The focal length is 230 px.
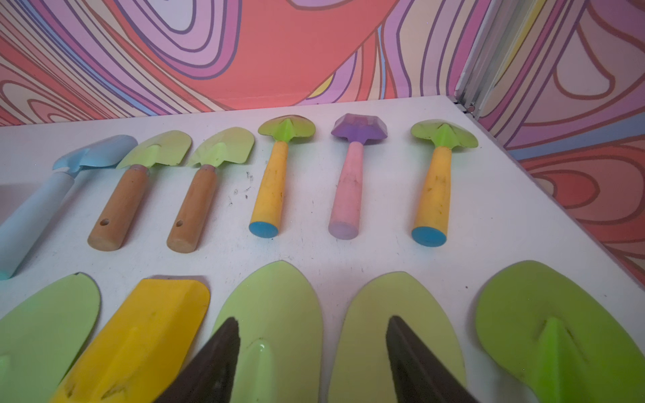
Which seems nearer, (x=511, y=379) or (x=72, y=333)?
(x=511, y=379)

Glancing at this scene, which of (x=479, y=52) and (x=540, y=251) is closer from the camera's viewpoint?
(x=540, y=251)

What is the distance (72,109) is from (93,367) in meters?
0.440

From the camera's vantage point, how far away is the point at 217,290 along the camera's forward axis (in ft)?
0.574

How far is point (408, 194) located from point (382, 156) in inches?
2.47

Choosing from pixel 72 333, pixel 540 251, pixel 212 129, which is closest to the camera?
pixel 72 333

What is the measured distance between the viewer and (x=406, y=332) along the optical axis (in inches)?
3.20

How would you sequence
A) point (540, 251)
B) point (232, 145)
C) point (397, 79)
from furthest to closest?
point (397, 79) > point (232, 145) > point (540, 251)

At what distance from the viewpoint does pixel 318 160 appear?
0.273 metres

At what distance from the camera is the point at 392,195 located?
0.765ft

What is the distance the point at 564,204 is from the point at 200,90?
525 mm

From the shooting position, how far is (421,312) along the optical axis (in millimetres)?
160

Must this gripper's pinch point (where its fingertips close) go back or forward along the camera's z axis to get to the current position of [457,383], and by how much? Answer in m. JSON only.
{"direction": "back", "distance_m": 0.034}

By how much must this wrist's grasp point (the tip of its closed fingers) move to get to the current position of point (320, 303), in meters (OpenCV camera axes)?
(0.005, 0.019, 0.071)

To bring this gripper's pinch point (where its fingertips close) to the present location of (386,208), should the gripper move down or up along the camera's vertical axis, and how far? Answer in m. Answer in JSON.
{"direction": "up", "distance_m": 0.044}

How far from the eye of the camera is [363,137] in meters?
0.267

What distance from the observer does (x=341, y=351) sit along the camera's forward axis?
0.473 ft

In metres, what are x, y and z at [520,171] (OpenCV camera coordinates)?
(0.239, -0.032, 0.259)

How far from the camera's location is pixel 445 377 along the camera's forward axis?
0.207 ft

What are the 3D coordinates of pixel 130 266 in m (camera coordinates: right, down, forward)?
(-0.152, 0.051, 0.189)

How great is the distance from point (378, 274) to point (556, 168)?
27.7cm

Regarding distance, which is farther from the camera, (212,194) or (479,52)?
(479,52)

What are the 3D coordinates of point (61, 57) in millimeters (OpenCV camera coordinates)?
(-371, -199, 333)

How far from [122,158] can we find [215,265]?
7.89 inches

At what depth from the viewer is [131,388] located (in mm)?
119

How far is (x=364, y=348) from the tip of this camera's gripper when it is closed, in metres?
0.070

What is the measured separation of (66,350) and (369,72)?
44.4cm
